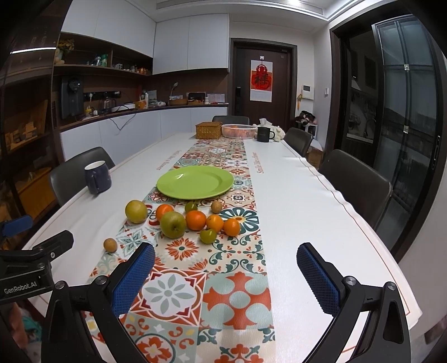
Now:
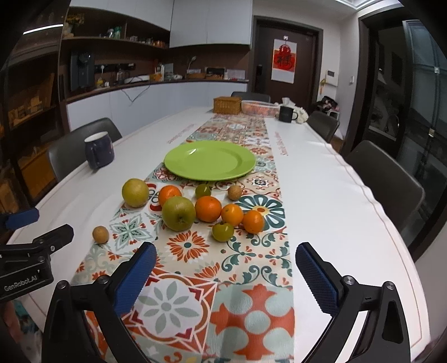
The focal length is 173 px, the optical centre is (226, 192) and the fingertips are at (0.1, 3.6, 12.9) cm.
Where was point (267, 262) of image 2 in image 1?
[244, 256]
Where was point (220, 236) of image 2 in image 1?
[206, 238]
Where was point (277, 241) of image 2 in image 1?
[252, 241]
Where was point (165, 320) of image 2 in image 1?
[168, 303]
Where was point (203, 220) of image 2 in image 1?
[193, 229]
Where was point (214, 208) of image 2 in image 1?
[200, 219]
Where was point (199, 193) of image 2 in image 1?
[188, 209]
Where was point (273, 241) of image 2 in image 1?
[249, 241]
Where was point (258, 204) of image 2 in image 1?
[236, 215]
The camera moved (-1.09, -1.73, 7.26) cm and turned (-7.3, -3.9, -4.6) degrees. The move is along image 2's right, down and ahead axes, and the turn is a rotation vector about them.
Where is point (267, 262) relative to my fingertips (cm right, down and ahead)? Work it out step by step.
Same point in image 1: (244, 256)
Lens distortion: small
Without the rotation = (244, 256) rotated by (7.3, 3.9, 4.6) degrees = (251, 234)
Parallax in y = 234 − 262 = -28 px
Pixels from centre = 234 − 192 = 42 px
Depth = (focal length × move down − pixels from centre × move ahead) ÷ parallax = (173 × (-1.73) − 42 × 7.26) ÷ (-28) = (-299.29 − 304.92) ÷ (-28) = -604.21 ÷ (-28) = 21.6 cm
Right of the camera ≈ 5.6 cm
Down from the camera ≈ 9.5 cm
Offset = (right, down, depth) − fingertips = (5.6, 9.5, 21.6) − (0.1, 3.6, 12.9) = (5.5, 5.9, 8.7) cm
Between the fingers? no
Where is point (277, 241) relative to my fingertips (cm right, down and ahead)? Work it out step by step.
Same point in image 1: (252, 241)
Lens distortion: too large to triangulate
Depth ≈ 23.5 cm
Right of the camera ≈ 7.4 cm
Down from the camera ≈ 7.2 cm
Offset = (right, down, depth) − fingertips = (7.4, 7.2, 23.5) − (0.1, 3.6, 12.9) = (7.3, 3.6, 10.6) cm
Between the fingers? no
